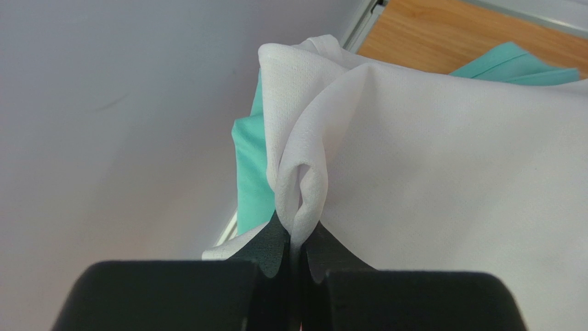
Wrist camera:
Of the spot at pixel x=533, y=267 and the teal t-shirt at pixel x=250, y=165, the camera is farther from the teal t-shirt at pixel x=250, y=165.
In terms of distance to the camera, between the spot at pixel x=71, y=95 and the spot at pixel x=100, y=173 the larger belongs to the spot at pixel x=100, y=173.
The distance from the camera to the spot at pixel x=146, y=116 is 25.8 cm.
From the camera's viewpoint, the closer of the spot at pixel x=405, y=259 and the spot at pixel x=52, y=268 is the spot at pixel x=405, y=259.
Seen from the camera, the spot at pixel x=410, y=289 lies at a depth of 3.2 cm.
